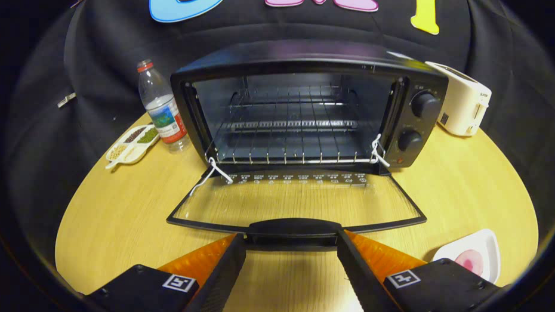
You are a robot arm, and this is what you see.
Which is nearer to the camera, would you say: the divided snack dish at column 132, row 144 or the dark door handle at column 293, row 228? the dark door handle
Estimate the camera's range to the spot at column 294, row 37. 47.0 centimeters
As seen in the photo, which lies farther from the camera: the spot at column 418, row 169 or the spot at column 310, row 260? the spot at column 418, row 169
Need the farther of the spot at column 238, row 200 and the spot at column 403, row 47 from the camera. the spot at column 403, row 47
Could you check which is nearer to the camera, the spot at column 247, row 39 or the spot at column 370, row 111? the spot at column 370, row 111
How far do you reckon the spot at column 310, row 260 is from the spot at column 403, row 47? 74.6 centimeters
